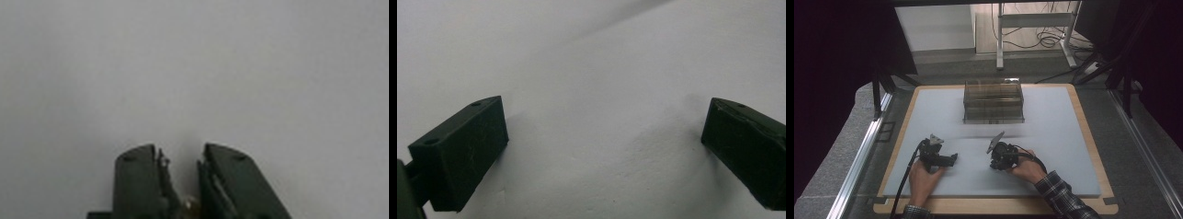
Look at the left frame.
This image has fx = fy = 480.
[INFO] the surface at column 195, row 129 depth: 119 mm
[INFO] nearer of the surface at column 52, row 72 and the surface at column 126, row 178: the surface at column 126, row 178
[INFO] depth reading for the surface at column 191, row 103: 121 mm
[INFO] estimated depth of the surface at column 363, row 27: 130 mm
